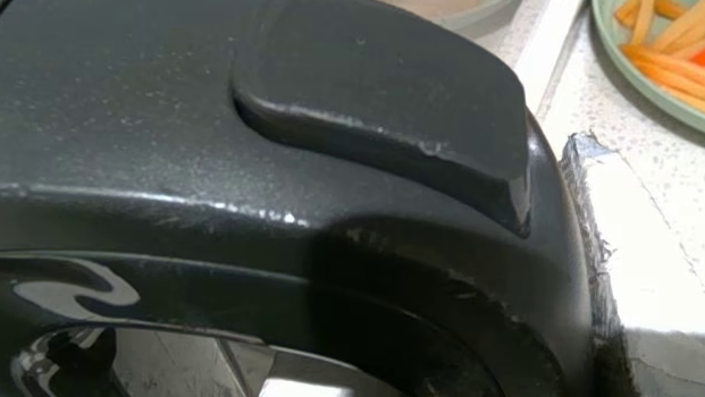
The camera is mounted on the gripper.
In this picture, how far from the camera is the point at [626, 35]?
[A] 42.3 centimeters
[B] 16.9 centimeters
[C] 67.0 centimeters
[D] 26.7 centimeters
A
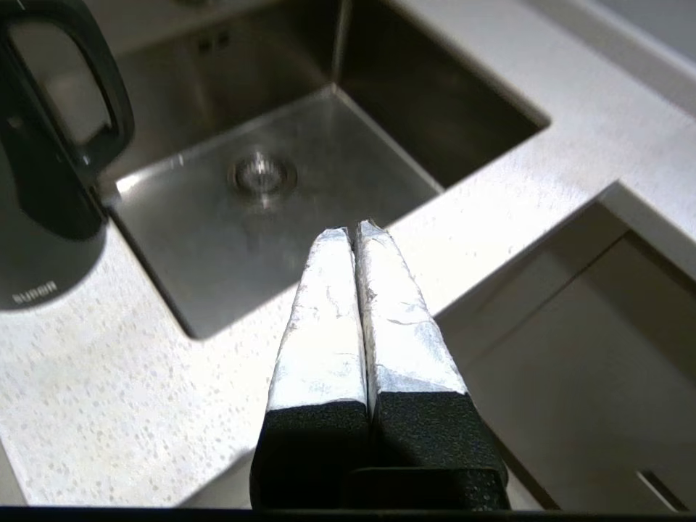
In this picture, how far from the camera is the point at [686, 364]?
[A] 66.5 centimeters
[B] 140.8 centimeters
A
